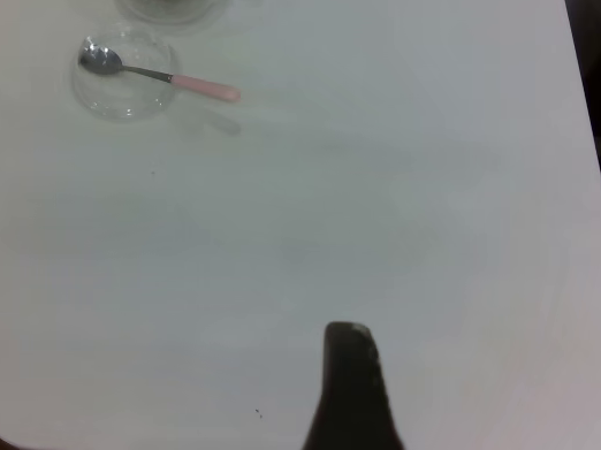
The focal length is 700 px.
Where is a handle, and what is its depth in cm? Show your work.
Position in the image: (200, 86)
Edges: (171, 80), (240, 96)
Apparent span = √((240 - 171)² + (96 - 80)²) = 71 px
True span ≈ 5.7 cm
Depth = focal length × true span / apparent span = 700 × 5.7 / 71 = 56.2 cm
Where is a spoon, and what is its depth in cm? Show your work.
Position in the image: (100, 61)
Edges: (79, 53), (227, 101)
Apparent span = √((227 - 79)² + (101 - 53)²) = 156 px
True span ≈ 12.7 cm
Depth = focal length × true span / apparent span = 700 × 12.7 / 156 = 57.0 cm
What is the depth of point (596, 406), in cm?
44.7
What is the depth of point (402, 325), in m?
0.469
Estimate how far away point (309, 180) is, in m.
0.521
